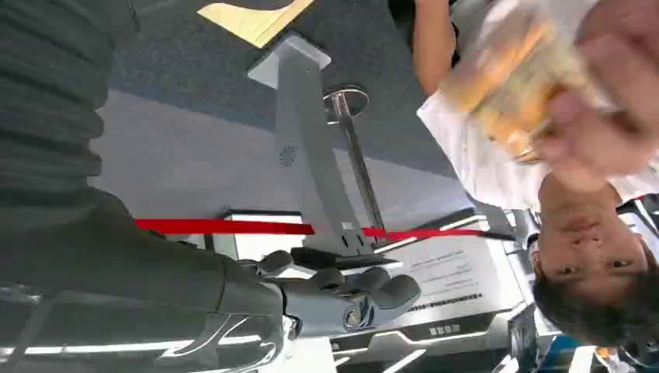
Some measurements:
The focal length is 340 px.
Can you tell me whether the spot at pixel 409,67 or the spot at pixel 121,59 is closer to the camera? the spot at pixel 121,59
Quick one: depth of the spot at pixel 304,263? 116 centimetres
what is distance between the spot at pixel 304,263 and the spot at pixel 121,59 112 centimetres
